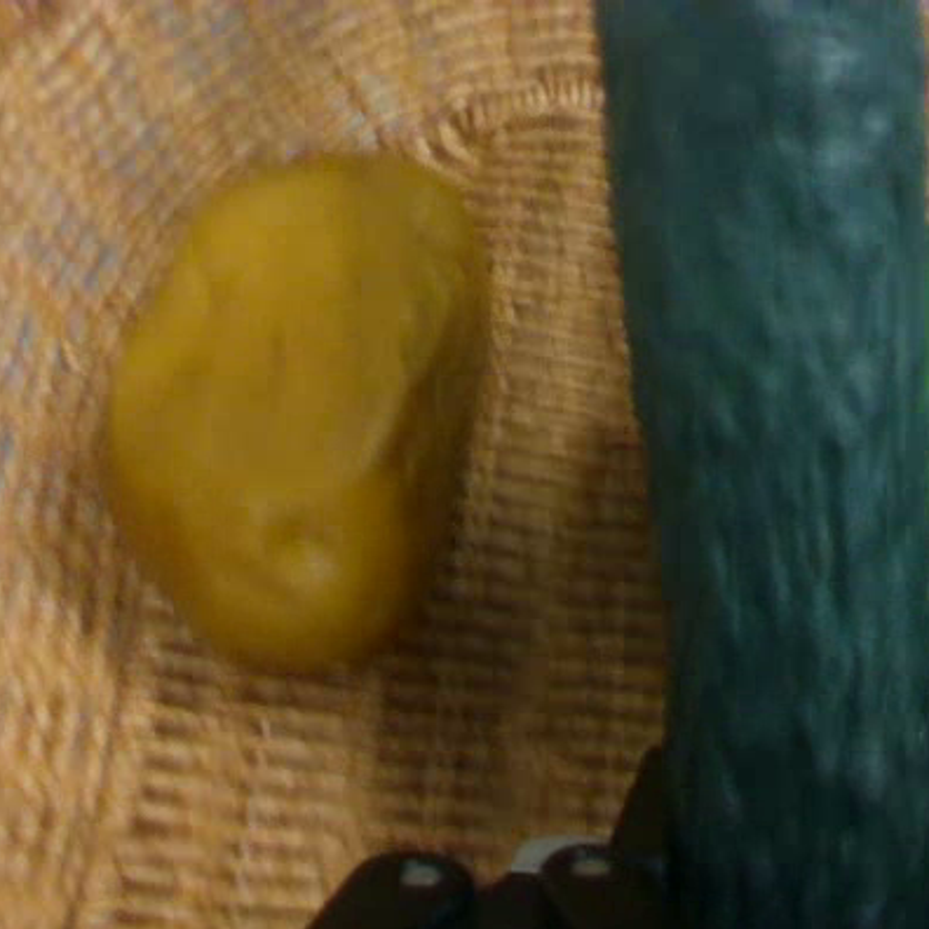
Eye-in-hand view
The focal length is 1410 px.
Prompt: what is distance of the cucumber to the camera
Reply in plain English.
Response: From the lens, the cucumber is about 13.6 cm away.

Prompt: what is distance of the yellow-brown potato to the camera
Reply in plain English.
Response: From the lens, the yellow-brown potato is about 21.1 cm away.

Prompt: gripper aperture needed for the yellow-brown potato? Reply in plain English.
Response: The yellow-brown potato is roughly 5.6 cm across.

